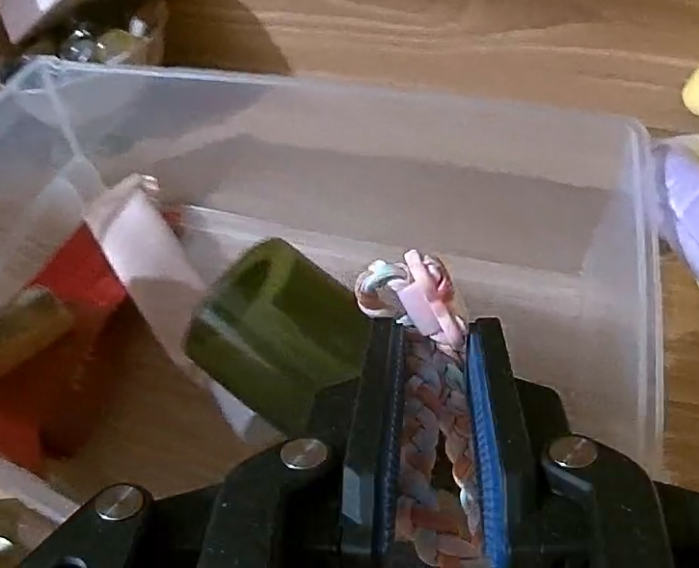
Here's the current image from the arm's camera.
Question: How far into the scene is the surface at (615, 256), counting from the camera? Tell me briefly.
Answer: I'd say 7.0 in.

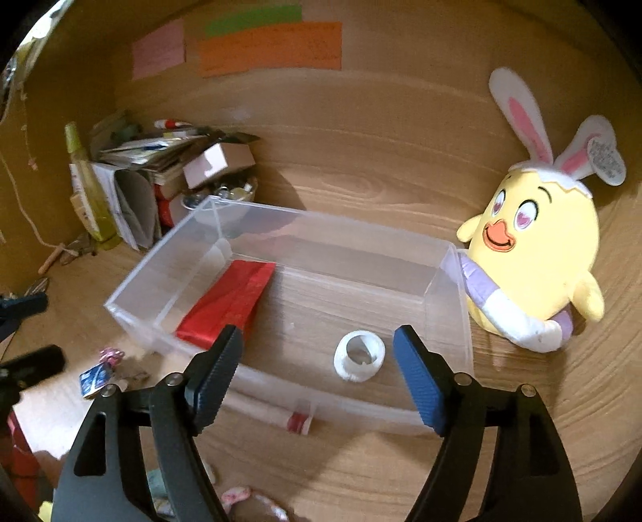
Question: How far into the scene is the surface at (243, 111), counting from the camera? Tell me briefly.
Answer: I'd say 11.1 in.

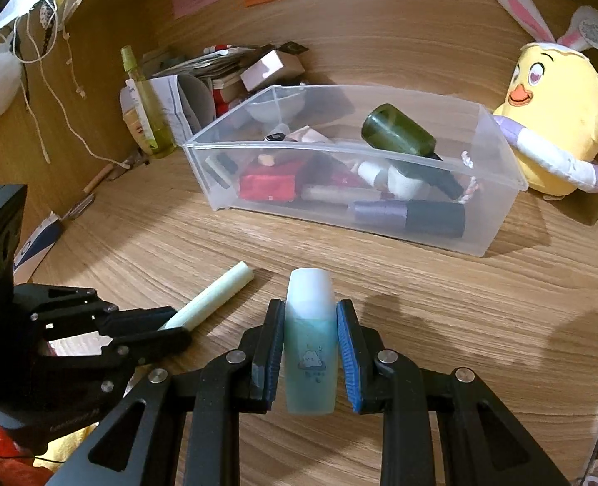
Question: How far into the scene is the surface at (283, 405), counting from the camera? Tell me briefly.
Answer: I'd say 4.8 in.

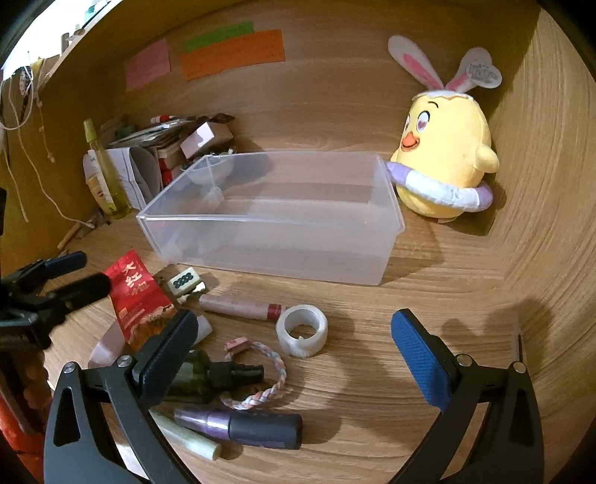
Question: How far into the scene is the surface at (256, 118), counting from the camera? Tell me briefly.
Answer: I'd say 14.6 in.

